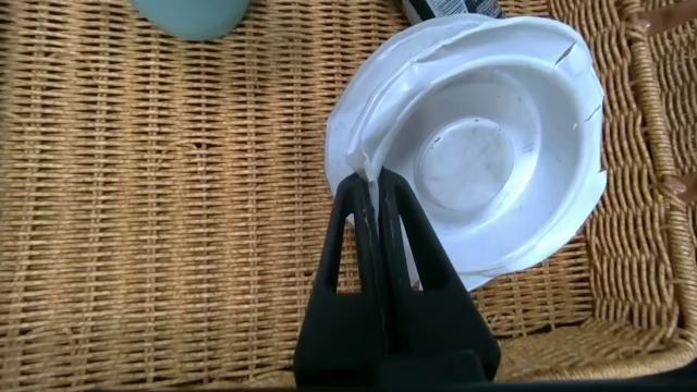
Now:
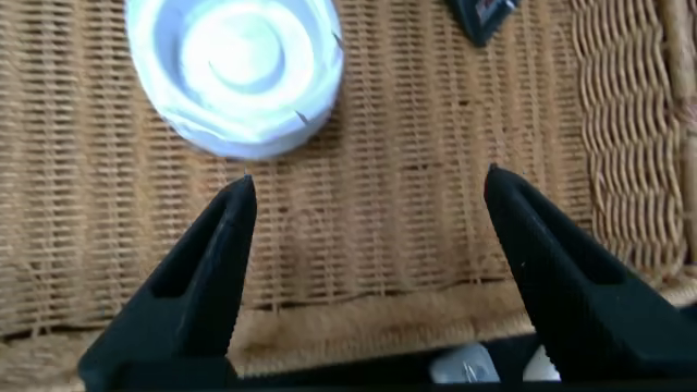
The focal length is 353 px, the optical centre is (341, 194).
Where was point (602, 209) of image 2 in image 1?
[599, 270]
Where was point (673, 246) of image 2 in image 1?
[667, 309]
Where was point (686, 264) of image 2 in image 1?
[680, 327]
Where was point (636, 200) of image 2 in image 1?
[630, 264]
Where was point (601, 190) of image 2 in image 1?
[597, 252]
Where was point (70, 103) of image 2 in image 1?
[115, 174]
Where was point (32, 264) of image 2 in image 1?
[71, 326]
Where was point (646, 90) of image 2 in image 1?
[631, 166]
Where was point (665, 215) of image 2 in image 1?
[657, 279]
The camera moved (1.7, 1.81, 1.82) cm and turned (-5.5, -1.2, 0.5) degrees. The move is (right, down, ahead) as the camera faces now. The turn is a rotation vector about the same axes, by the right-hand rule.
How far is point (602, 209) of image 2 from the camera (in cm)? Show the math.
Match in image 1: (599, 270)
Lens distortion: small
Corrected for the turn = (599, 270) rotated by (5.5, 1.2, -0.5) degrees = (607, 234)
Disparity in y = 234 − 209 = 25 px
Pixels from centre = 234 − 194 = 40 px
Depth = (focal length × move down − pixels from centre × move ahead) / disparity = (353 × 1.81 − 40 × 1.82) / 25 = (638.93 − 72.8) / 25 = 566.13 / 25 = 22.6 cm
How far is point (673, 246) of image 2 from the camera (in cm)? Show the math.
Match in image 1: (667, 309)
Lens distortion: small
Corrected for the turn = (667, 309) rotated by (5.5, 1.2, -0.5) degrees = (673, 272)
Disparity in y = 272 − 246 = 26 px
Pixels from centre = 272 − 194 = 78 px
Depth = (focal length × move down − pixels from centre × move ahead) / disparity = (353 × 1.81 − 78 × 1.82) / 26 = (638.93 − 141.96) / 26 = 496.97 / 26 = 19.1 cm
